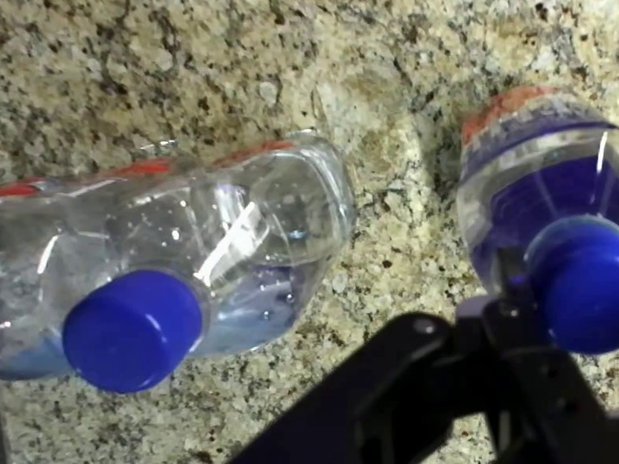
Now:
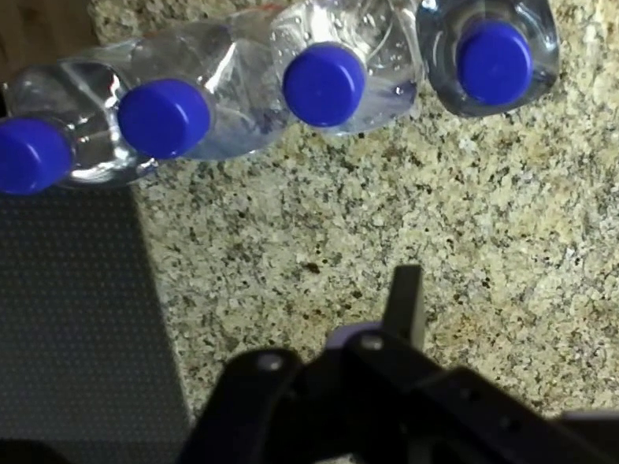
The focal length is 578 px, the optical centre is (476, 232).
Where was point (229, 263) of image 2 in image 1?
[100, 446]
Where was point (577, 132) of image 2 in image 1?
hidden
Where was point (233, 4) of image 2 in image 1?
[128, 152]
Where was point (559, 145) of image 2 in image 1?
hidden
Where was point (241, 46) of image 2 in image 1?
[60, 244]
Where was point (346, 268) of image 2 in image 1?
hidden
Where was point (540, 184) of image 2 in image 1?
hidden
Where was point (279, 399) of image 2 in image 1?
on the gripper
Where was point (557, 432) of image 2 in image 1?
on the gripper
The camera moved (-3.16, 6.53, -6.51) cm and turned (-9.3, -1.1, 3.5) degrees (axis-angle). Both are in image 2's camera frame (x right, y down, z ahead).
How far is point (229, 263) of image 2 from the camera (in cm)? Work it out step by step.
Same point in image 1: (100, 446)
Lens distortion: small
Corrected for the turn = (100, 446) rotated by (9.3, 1.1, -3.5) degrees = (143, 363)
Disparity in y = 363 - 263 = 100 px
Pixels from centre = 363 - 232 = 131 px
Depth = (focal length * move down - pixels from centre * move ahead) / disparity = (578 * 6.53 - 131 * (-6.51)) / 100 = (3774.34 - (-852.81)) / 100 = 4627.15 / 100 = 46.3 cm
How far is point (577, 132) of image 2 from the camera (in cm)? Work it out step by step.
Same point in image 1: hidden, so can't triangulate
Depth ≈ 41.9 cm
